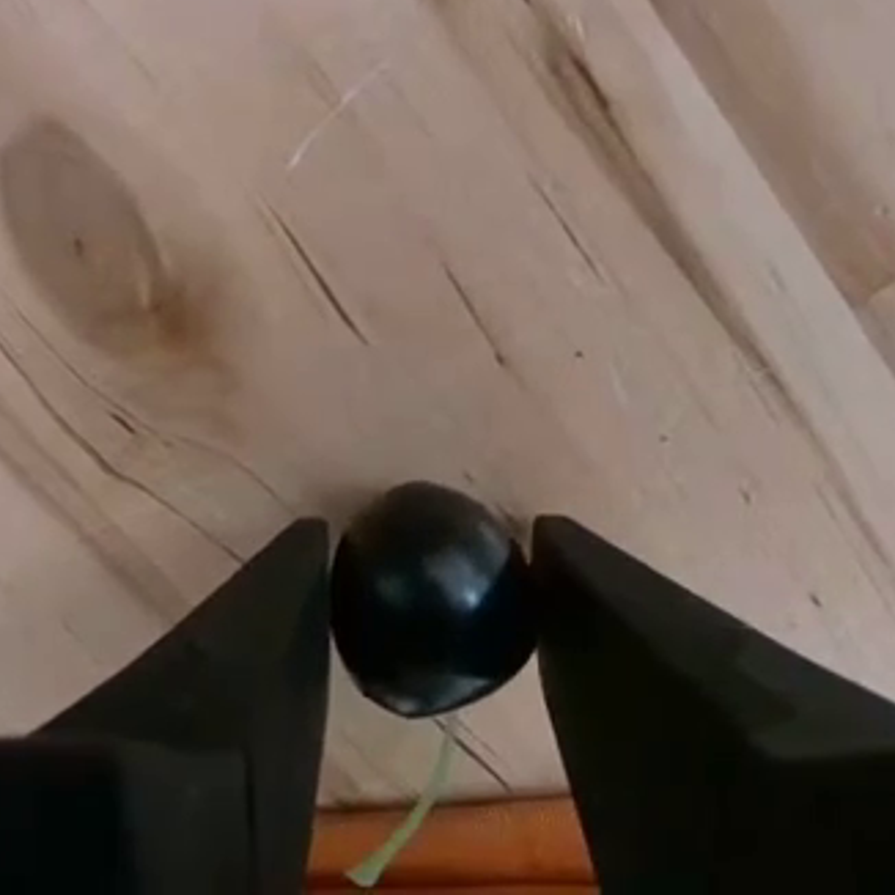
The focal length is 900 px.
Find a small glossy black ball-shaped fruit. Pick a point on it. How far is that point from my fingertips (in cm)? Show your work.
Where the fingertips would meet: pixel (446, 555), depth ≈ 10.9 cm
Small glossy black ball-shaped fruit: pixel (429, 580), depth ≈ 9.5 cm
Forward = object depth - fingertip depth = 9.5 - 10.9 = -1.4 cm
Right of the fingertips ≈ -0.3 cm
Down from the fingertips ≈ 0.0 cm
Total distance = sqrt(forward^2 + right^2 + down^2) = sqrt((-1.4)^2 + (-0.3)^2 + 0.0^2) = 1.4 cm
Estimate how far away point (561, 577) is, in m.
0.090
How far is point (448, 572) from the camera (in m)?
0.095
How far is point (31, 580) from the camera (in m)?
0.124
